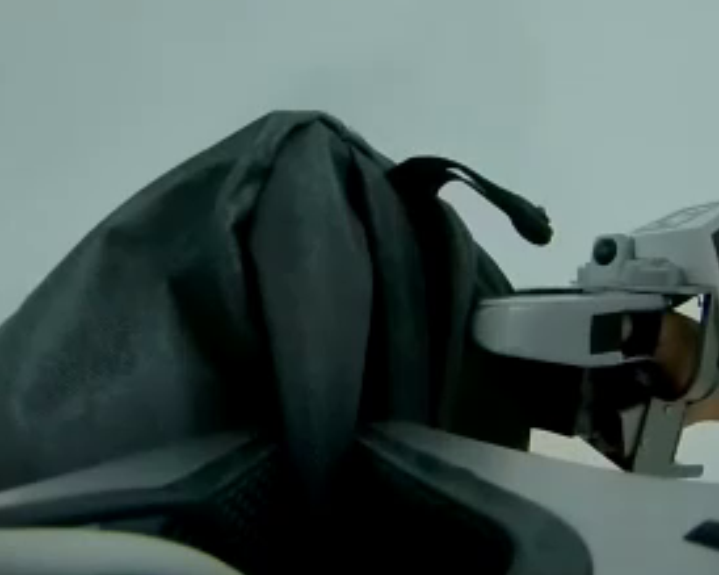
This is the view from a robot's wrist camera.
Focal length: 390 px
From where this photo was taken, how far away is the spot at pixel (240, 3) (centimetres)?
60.4 centimetres
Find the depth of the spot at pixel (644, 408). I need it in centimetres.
20.6 centimetres
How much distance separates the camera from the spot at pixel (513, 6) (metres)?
0.625 metres
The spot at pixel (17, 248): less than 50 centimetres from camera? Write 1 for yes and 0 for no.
0
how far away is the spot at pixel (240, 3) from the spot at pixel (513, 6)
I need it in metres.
0.525 metres
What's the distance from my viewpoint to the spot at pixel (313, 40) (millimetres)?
629 millimetres
